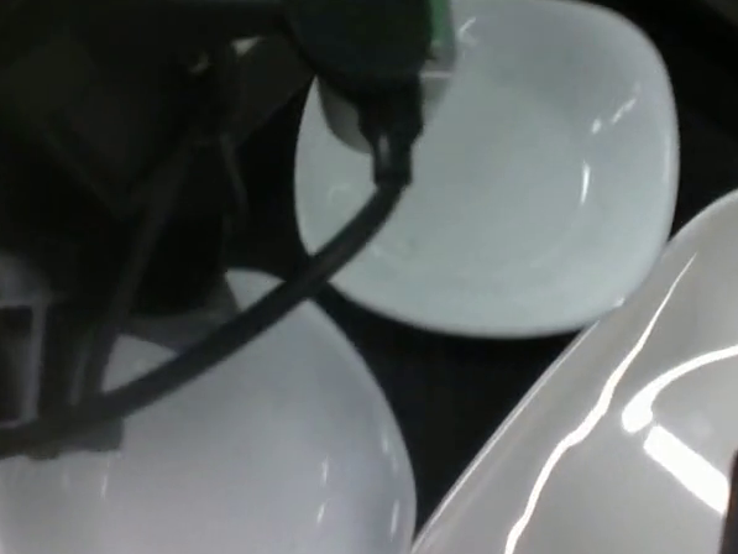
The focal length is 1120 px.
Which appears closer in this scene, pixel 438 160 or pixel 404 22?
pixel 404 22

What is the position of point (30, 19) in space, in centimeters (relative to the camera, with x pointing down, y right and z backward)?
(-4.7, -6.2, -20.7)

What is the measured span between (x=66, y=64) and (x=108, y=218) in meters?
0.040

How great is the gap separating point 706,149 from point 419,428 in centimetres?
14.1

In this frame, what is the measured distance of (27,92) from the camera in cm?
21.4

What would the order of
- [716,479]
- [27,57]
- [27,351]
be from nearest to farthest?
[27,57] → [27,351] → [716,479]

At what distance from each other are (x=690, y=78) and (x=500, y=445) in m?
0.152

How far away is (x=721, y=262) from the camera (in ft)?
1.196

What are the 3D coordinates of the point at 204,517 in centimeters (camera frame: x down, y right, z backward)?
(7.7, -5.3, -36.8)

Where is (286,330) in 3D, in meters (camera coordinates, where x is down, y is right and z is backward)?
(0.017, -0.027, -0.366)

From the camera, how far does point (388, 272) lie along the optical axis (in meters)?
0.373

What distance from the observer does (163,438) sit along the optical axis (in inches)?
14.80

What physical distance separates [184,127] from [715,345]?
0.201 m

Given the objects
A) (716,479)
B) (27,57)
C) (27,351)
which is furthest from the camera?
(716,479)

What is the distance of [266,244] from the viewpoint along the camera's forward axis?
1.295 ft

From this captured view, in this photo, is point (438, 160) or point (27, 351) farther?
point (438, 160)

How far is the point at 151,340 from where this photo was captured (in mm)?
296

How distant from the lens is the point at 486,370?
1.227 feet

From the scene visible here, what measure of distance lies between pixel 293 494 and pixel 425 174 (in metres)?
0.118

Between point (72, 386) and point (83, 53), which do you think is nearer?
point (83, 53)

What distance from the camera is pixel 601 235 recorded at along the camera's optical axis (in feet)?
1.215

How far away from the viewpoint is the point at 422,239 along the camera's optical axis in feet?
1.268

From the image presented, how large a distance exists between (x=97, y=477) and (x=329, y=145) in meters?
0.134
